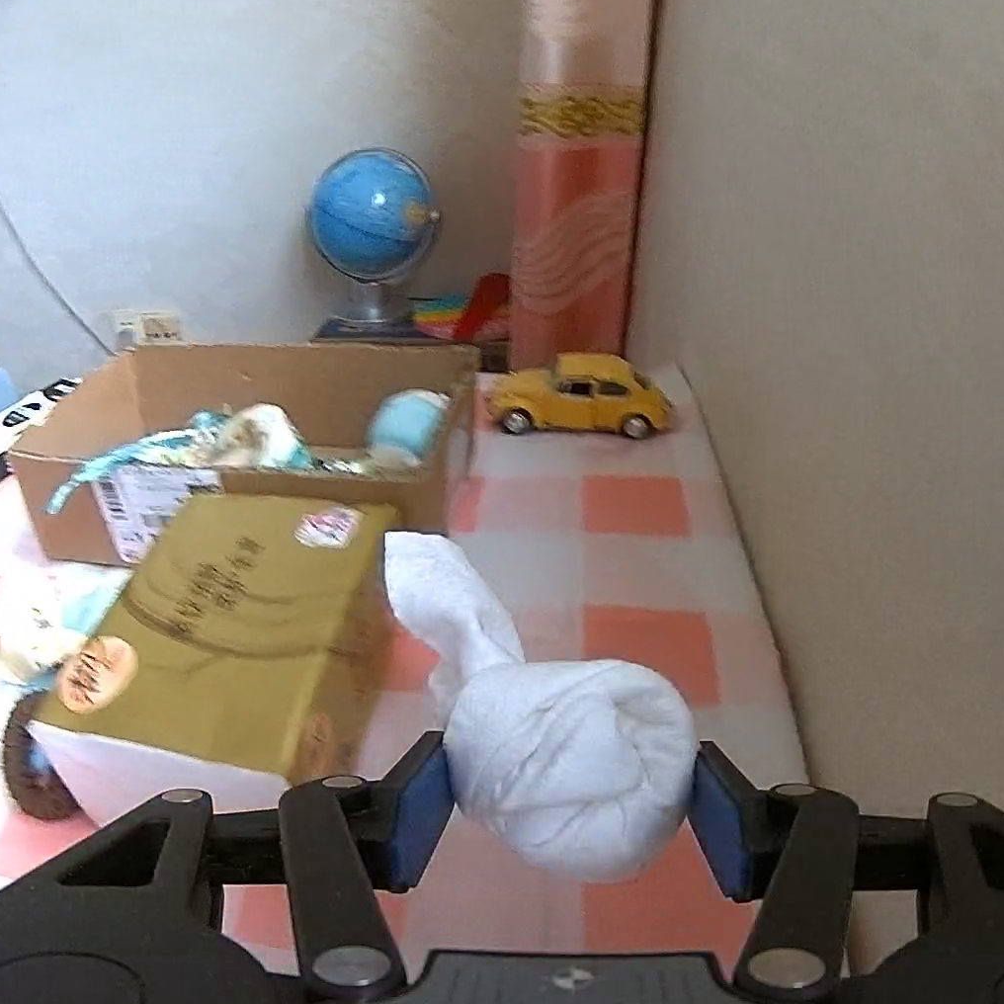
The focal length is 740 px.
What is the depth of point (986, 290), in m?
0.17
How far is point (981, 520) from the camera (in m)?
0.17
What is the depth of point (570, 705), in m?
0.13
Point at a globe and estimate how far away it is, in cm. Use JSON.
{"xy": [375, 219], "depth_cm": 98.1}
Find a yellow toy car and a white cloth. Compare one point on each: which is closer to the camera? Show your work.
Yellow toy car: pixel (588, 393), depth ≈ 45.0 cm
White cloth: pixel (572, 759), depth ≈ 12.5 cm
Depths: 12.5 < 45.0
Closer: white cloth
